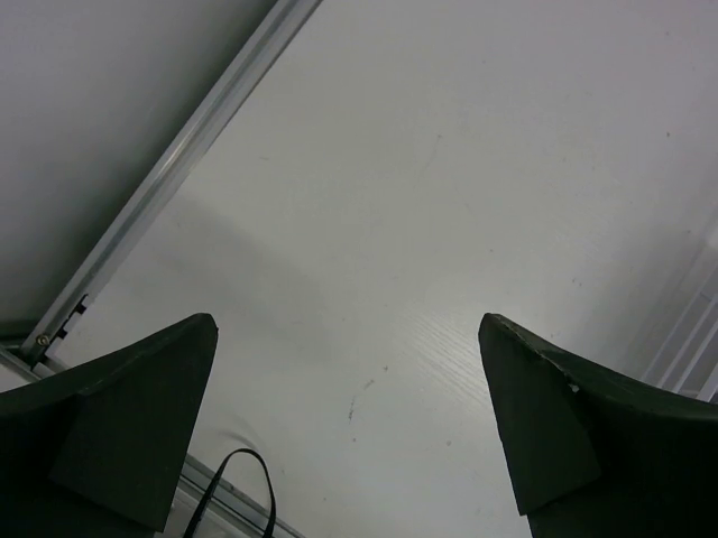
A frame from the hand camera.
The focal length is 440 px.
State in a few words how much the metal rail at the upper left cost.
Can't tell from the photo.
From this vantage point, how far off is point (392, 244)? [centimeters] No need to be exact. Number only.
42
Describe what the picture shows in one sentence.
Two dark gripper fingers reach in over a scuffed, mostly empty white surface bordered by metal rails, with a thin black loop of cable or strap at the bottom and a clear, plastic-like object at the right edge.
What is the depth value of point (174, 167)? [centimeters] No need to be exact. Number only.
43
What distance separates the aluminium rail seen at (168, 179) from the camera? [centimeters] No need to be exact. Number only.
42
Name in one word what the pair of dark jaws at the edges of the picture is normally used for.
Gripping
